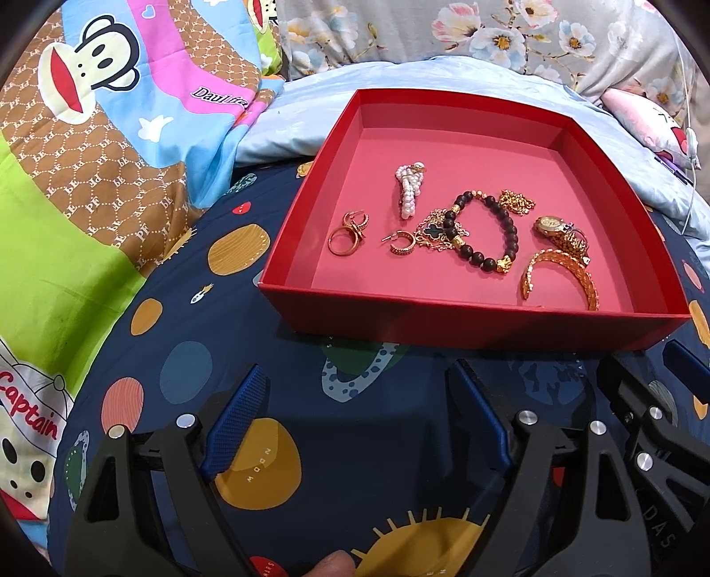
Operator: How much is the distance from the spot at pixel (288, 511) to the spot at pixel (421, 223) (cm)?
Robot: roughly 18.4 centimeters
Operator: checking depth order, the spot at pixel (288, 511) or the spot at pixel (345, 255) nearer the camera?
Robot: the spot at pixel (288, 511)
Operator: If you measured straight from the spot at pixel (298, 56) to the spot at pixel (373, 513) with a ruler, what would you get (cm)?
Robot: roughly 119.2 centimeters
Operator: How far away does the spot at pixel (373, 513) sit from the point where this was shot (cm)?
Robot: roughly 8.3 centimeters
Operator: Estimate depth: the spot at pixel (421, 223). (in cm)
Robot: roughly 17.8 centimeters
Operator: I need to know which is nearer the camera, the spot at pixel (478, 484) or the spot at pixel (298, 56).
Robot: the spot at pixel (478, 484)
